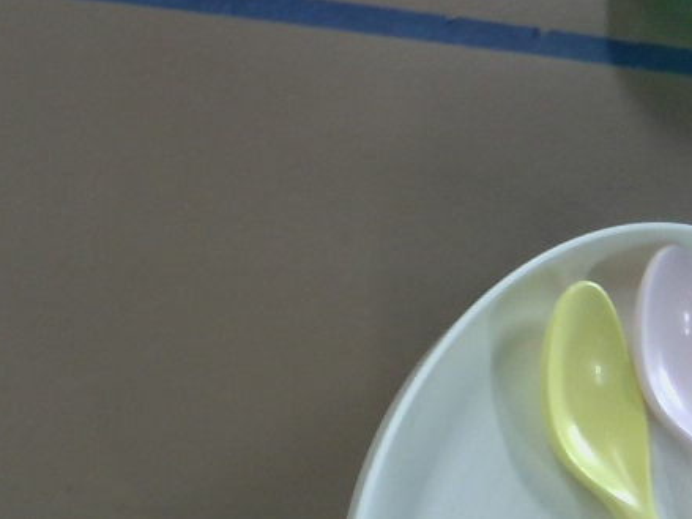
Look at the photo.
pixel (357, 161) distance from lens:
24.2cm
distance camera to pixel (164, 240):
22.4cm
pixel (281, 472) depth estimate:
22.6cm
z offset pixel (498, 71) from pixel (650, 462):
5.2cm
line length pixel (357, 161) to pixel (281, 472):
10.2cm
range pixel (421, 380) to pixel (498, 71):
12.9cm
